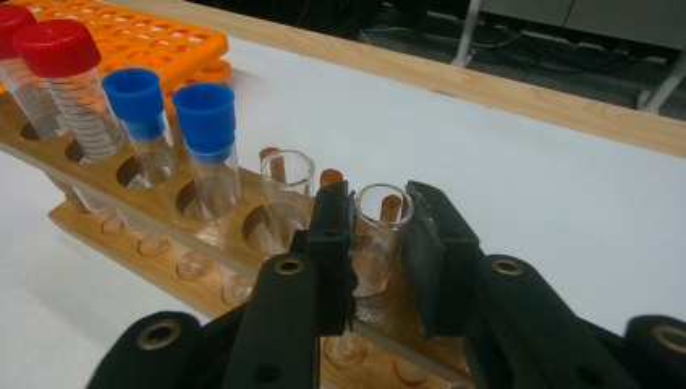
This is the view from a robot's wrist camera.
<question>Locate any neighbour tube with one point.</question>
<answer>(x=288, y=198)</answer>
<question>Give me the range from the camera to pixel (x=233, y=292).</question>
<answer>roughly 6.7 inches</answer>
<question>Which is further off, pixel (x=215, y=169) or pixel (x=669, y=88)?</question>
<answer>pixel (x=669, y=88)</answer>
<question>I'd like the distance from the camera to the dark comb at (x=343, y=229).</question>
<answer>no dark comb in this image</answer>
